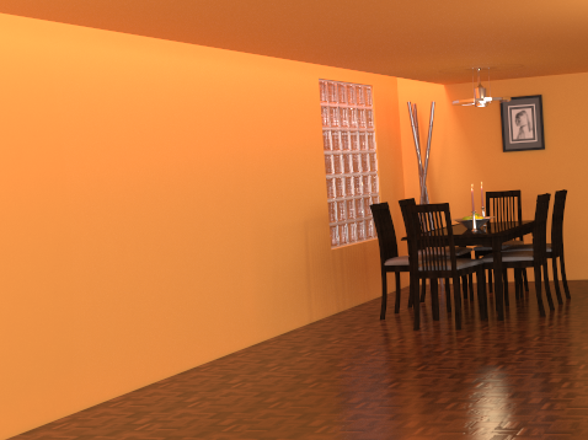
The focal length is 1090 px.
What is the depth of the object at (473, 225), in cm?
766.1
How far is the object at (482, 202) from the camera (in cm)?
791.9
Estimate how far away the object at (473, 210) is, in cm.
737.8
